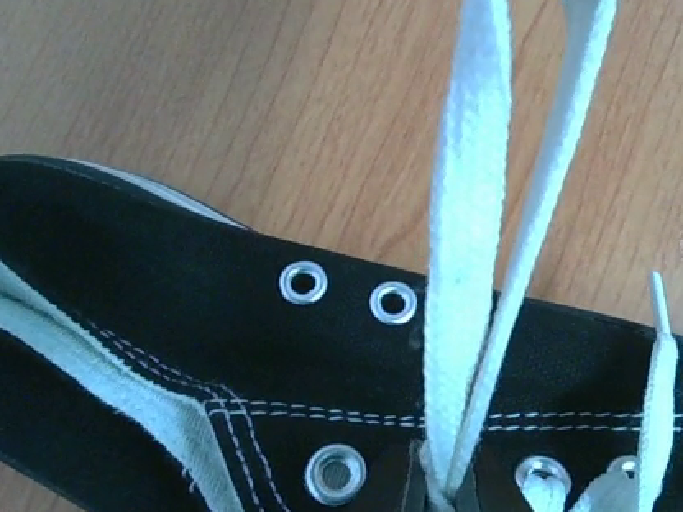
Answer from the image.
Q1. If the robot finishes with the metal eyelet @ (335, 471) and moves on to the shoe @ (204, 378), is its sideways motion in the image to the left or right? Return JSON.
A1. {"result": "left"}

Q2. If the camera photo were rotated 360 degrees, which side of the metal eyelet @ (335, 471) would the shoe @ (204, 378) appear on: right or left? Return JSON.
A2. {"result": "left"}

